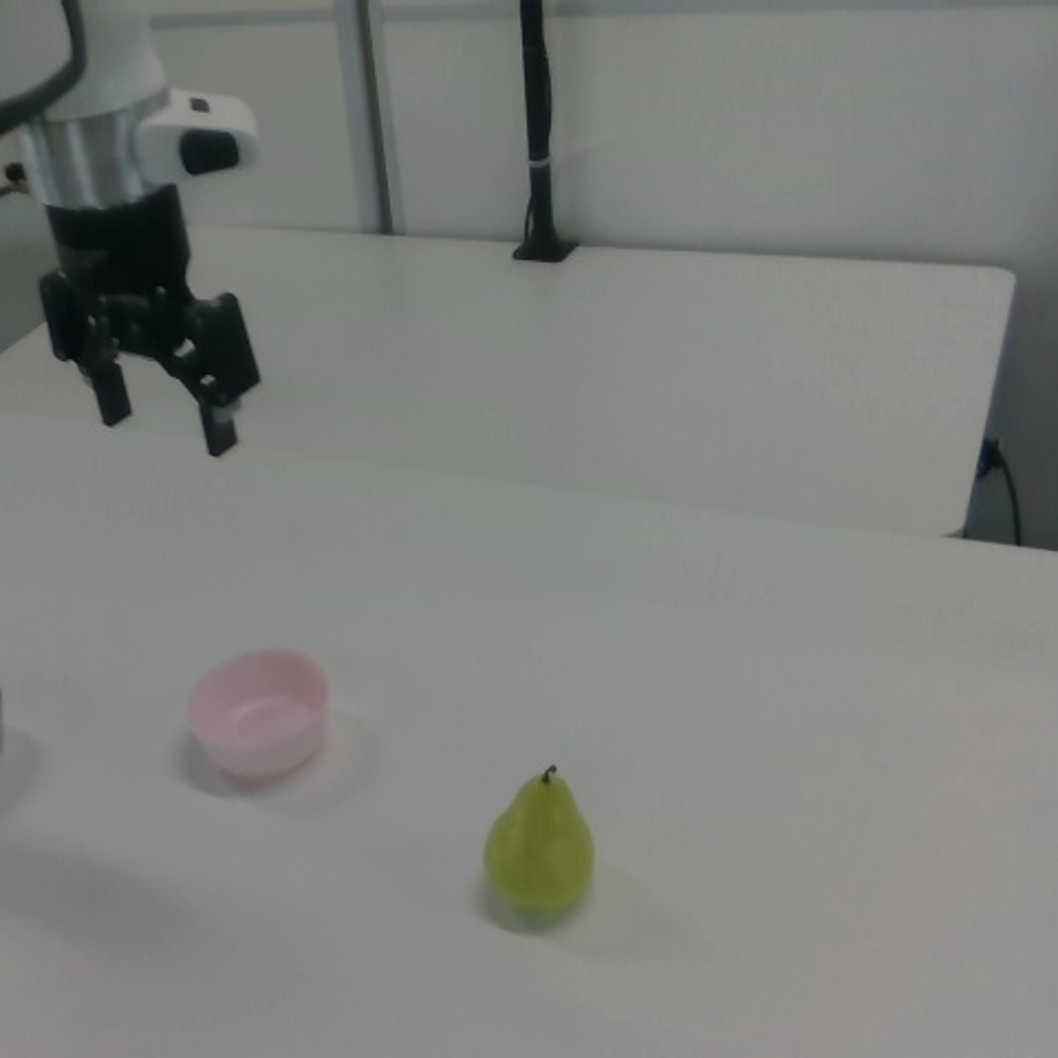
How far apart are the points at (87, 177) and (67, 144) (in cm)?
2.0
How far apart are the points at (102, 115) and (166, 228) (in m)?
0.08
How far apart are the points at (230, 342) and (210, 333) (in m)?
0.02
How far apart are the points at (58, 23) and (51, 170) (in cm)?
9.0
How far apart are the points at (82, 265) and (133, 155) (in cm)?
7.3
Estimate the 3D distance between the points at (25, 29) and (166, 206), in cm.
14.2
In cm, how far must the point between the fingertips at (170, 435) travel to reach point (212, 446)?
4.9
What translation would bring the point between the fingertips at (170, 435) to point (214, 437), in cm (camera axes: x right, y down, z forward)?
3.2, 0.4, -4.1
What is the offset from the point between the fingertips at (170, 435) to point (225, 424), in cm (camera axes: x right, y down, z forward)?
3.9, -0.3, -4.6
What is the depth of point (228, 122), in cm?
72.1
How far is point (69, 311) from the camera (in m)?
0.83
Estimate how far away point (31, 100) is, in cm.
64.7
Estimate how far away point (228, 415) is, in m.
0.81
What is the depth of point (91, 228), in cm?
73.3
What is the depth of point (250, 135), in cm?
72.4
